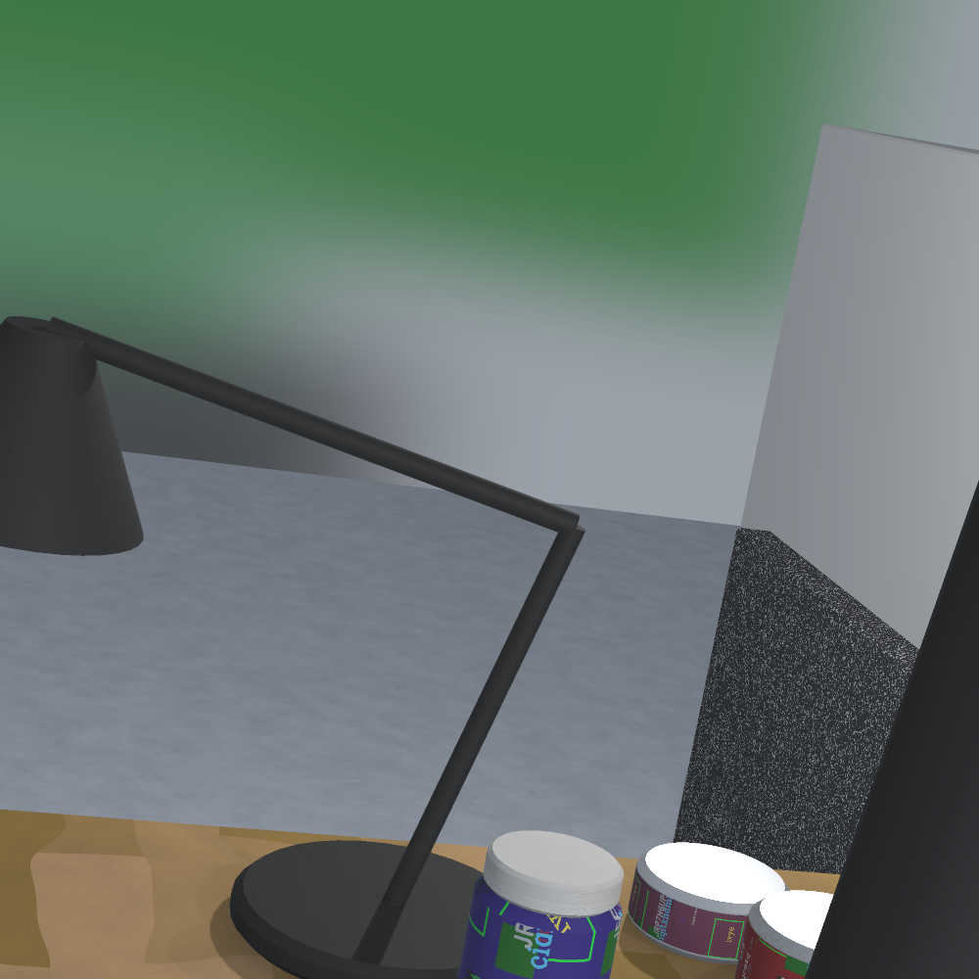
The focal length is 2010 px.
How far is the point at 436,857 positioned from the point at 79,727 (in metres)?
2.35

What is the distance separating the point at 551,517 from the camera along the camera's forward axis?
3.215 feet

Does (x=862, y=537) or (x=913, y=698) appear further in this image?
(x=862, y=537)

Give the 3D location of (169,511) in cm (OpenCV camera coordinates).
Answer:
(-76.7, 5.3, 481.7)

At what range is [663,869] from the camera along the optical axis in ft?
3.55

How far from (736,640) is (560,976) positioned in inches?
69.77

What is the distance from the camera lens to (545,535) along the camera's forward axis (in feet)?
17.20

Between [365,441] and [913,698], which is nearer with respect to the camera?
[913,698]

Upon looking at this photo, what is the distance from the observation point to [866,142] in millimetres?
3135

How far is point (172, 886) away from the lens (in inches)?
40.98

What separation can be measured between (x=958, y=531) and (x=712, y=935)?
171.5cm

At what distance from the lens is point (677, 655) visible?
4361 millimetres

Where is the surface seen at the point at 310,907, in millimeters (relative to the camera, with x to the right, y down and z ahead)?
(-89, 209, 1003)

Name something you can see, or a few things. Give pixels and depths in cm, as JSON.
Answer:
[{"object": "jar", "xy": [543, 909], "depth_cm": 86.2}]

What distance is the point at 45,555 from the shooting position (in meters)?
4.28

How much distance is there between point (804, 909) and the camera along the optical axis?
0.87 meters

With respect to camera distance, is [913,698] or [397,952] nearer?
[913,698]

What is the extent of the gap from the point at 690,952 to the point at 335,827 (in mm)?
2099
